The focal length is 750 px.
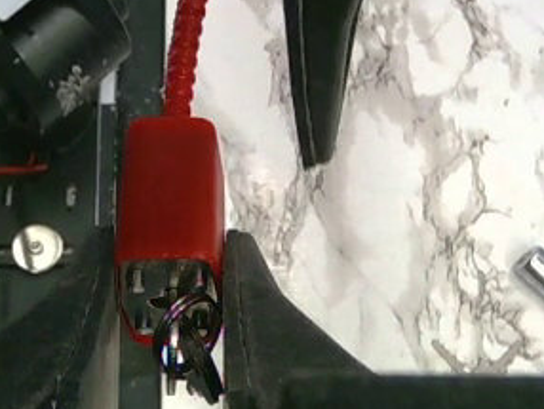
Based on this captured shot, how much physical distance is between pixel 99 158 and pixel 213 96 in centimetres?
8.8

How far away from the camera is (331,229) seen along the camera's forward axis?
1.587 ft

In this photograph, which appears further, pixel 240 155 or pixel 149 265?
pixel 240 155

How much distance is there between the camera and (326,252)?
18.84 inches

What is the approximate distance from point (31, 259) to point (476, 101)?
0.32 metres

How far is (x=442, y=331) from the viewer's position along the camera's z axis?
0.47m

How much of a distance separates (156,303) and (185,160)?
0.99 inches

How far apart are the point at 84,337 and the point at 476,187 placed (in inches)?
17.61

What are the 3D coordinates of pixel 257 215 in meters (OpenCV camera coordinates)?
(-0.010, 0.007, 0.479)

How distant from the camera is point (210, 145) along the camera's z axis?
133 millimetres

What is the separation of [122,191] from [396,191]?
0.39 m

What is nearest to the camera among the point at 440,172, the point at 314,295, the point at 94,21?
the point at 94,21

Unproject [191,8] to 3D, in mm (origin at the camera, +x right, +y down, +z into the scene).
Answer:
(-16, -39, 146)

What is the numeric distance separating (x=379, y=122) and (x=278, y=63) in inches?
3.16

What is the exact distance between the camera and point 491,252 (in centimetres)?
49.5

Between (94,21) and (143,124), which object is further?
(94,21)

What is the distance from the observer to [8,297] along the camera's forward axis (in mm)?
437

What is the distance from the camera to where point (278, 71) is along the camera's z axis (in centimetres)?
51.5

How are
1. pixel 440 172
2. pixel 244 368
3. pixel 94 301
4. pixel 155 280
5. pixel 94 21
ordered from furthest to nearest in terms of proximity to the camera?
1. pixel 440 172
2. pixel 94 21
3. pixel 155 280
4. pixel 94 301
5. pixel 244 368

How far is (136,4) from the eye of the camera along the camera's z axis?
1.720 ft

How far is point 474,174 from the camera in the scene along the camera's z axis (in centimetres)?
51.1

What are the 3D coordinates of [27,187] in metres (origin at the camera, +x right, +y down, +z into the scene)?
(-0.154, -0.011, 0.459)
